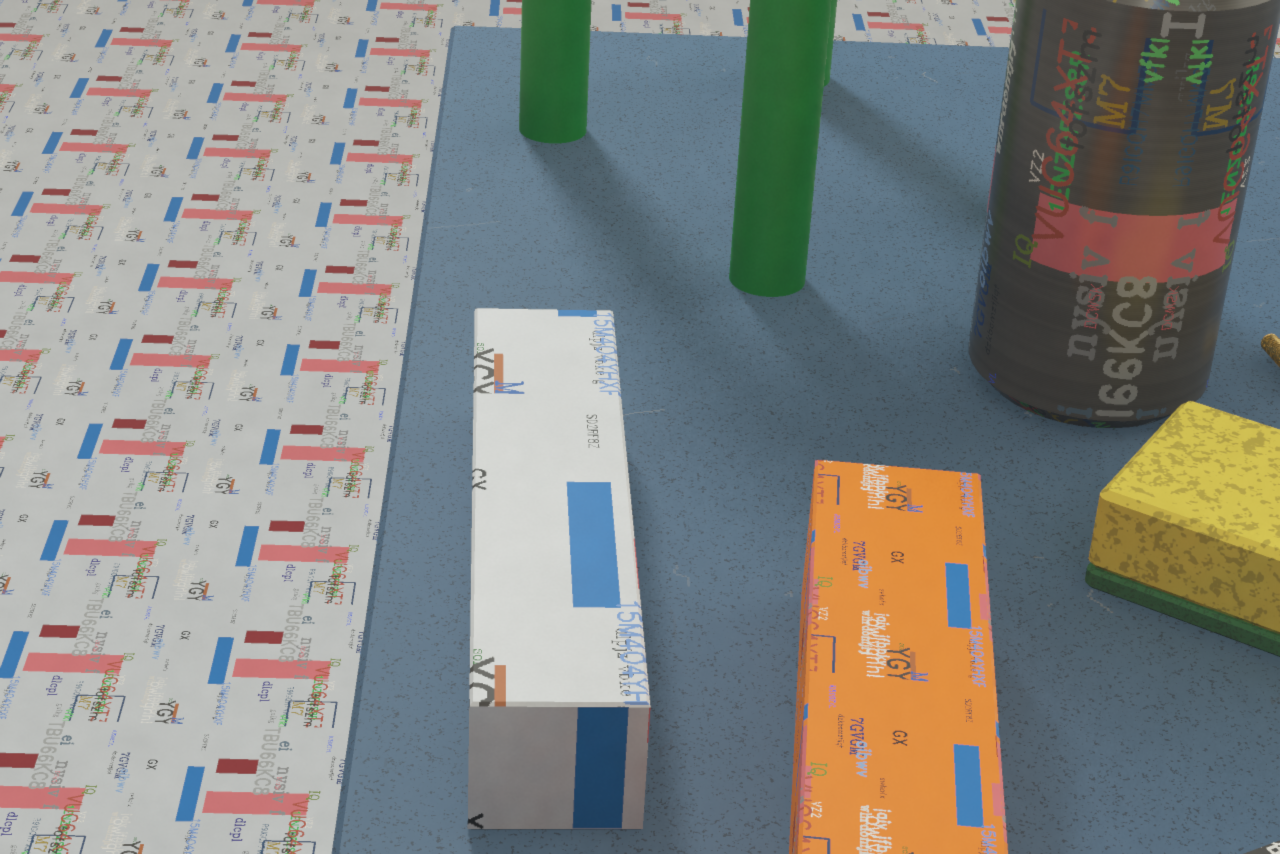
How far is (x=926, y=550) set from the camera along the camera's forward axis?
558 millimetres

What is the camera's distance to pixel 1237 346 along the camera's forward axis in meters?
0.747

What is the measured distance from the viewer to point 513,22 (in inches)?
132.34

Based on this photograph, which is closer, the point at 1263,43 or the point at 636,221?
the point at 1263,43

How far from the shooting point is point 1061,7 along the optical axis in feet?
2.095

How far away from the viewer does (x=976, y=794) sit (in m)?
0.480

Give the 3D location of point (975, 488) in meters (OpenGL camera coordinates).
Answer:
(0.084, -0.015, -0.583)

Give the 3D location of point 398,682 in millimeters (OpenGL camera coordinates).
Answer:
(-60, -63, -574)

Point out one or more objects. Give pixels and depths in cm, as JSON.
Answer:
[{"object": "box", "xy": [553, 581], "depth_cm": 55.1}]

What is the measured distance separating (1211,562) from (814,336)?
7.04 inches

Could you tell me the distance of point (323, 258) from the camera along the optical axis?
2688 mm

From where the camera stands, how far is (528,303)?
2.457 ft

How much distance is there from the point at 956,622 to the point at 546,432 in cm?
13.1

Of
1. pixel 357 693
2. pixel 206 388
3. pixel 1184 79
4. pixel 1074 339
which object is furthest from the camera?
pixel 206 388

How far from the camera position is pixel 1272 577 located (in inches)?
23.27

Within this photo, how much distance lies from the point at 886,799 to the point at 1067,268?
0.239 meters

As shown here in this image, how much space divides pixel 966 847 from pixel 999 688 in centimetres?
12.2

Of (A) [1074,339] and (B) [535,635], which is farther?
(A) [1074,339]
